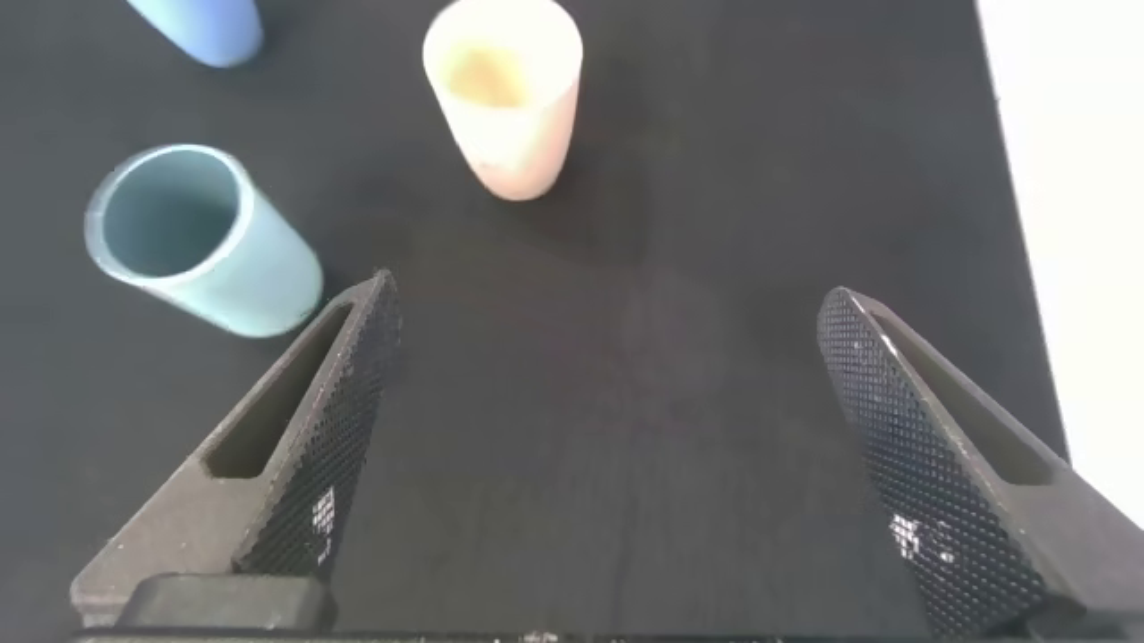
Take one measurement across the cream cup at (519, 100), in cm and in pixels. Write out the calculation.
Real span ≈ 6.8 cm
Opposite edges: (438, 100), (576, 100)
Span in pixels = 576 − 438 = 138 px
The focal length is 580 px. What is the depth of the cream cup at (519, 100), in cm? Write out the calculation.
Depth = focal length × real span / span in pixels = 580 × 6.8 / 138 = 28.6 cm
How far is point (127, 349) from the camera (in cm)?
34.5
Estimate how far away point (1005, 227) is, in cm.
36.6
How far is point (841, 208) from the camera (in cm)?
37.2
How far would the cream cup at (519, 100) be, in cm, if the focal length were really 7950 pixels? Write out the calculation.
Depth = focal length × real span / span in pixels = 7950 × 6.8 / 138 = 391.7 cm
